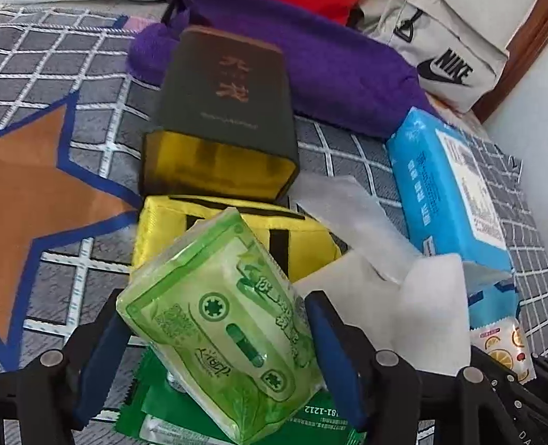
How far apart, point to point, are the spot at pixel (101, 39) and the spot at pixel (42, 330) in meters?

The direct distance between the spot at pixel (101, 39) and the spot at pixel (42, 330) works out to 0.27 m.

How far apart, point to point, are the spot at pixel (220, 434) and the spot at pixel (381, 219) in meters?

The direct distance between the spot at pixel (220, 434) and the spot at pixel (381, 219) works out to 0.17 m.

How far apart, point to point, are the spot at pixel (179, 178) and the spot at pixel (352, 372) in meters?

The direct distance between the spot at pixel (179, 178) and the spot at pixel (352, 372) works out to 0.13 m.

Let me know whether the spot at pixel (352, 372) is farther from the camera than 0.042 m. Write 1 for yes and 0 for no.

1

